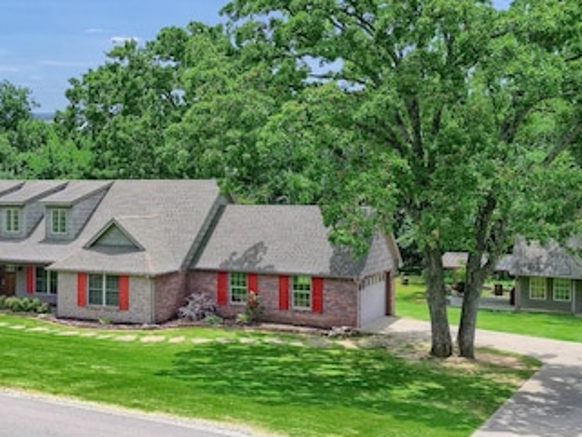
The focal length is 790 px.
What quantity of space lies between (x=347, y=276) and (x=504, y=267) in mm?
14908

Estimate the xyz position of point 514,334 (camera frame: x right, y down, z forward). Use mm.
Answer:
(8839, 4652, 33205)

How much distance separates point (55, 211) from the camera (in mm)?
36915

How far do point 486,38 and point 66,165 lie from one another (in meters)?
43.5

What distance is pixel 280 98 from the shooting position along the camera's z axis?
80.3 ft

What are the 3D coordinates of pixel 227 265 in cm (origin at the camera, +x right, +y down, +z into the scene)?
(-271, 200, 3332)

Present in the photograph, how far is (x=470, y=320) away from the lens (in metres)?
26.8

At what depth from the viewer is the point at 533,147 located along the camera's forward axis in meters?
26.4

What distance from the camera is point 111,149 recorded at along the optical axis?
178 feet

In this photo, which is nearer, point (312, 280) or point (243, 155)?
point (243, 155)

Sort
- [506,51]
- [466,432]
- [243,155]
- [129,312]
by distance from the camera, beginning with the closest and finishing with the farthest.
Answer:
[466,432] → [506,51] → [243,155] → [129,312]

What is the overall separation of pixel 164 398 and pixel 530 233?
10.7 meters

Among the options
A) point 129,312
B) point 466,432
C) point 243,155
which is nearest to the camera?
point 466,432

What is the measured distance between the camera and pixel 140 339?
28030 mm

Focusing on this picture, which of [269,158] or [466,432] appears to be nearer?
[466,432]

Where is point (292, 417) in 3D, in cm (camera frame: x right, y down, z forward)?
(1, 433, 1733)

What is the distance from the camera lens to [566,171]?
2166 centimetres

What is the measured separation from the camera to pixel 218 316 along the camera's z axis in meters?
32.9

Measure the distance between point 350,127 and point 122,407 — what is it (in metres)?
11.2

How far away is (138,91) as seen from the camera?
55.5 metres

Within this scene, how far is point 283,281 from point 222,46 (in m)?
10.4

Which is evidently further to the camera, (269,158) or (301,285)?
(301,285)

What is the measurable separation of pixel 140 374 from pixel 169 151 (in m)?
27.0
